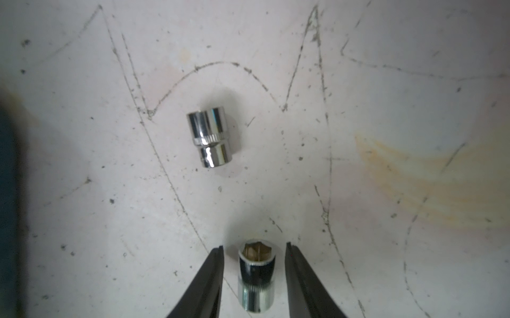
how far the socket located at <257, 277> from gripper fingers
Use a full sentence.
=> The distance separating the socket located at <257, 277> from the fingertips is 10 millimeters.
